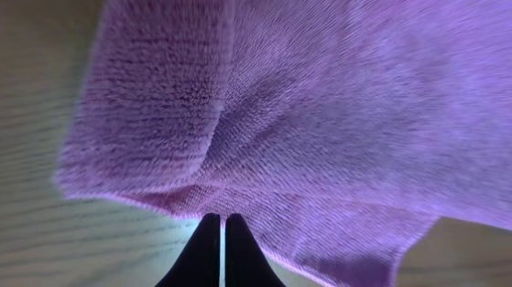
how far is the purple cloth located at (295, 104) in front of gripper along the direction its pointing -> about 53mm
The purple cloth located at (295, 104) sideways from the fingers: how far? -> right: 34mm
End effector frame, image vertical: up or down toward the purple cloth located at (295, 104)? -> up
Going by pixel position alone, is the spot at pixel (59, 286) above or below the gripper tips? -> below
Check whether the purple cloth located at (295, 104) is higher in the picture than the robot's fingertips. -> yes
